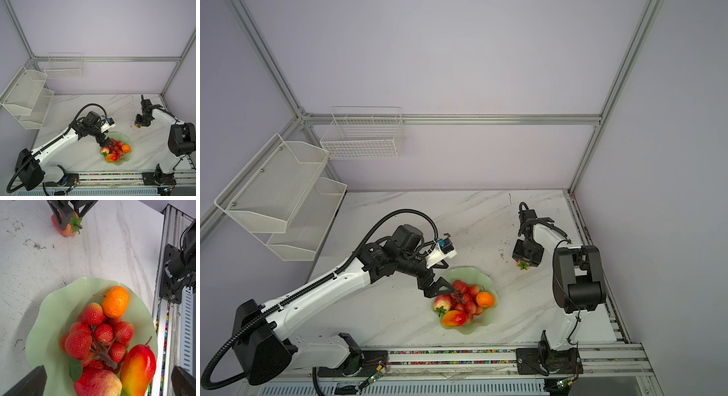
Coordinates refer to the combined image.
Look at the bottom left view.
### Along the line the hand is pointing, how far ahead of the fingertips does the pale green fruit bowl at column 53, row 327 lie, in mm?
Around 126 mm forward.

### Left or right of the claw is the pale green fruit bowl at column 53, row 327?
Looks like left.

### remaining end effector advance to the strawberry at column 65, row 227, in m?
Something like 0.270 m.

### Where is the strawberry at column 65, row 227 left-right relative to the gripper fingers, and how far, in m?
Estimate: 0.099 m left.

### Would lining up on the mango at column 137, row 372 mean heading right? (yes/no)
Yes.

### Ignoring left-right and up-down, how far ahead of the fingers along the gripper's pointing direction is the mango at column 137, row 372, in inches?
Roughly 2.7 in.

